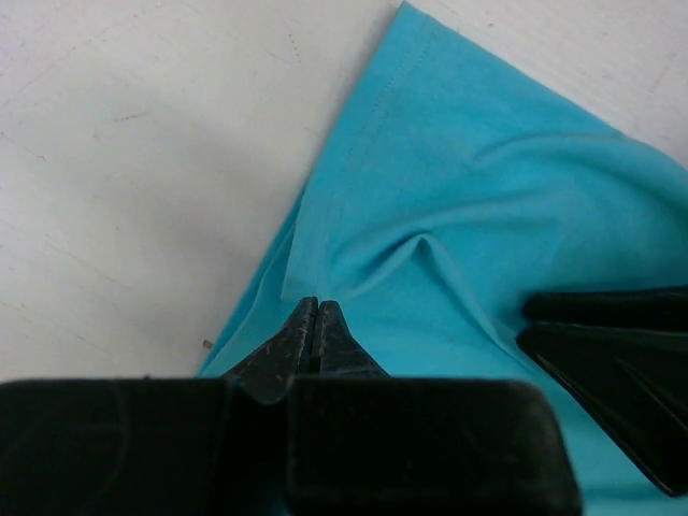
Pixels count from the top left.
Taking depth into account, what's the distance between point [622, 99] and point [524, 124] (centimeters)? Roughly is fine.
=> Approximately 5 cm
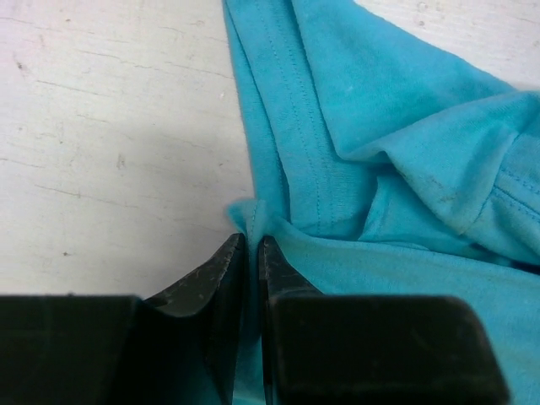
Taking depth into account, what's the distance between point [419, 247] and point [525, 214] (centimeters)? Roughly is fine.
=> Approximately 4 cm
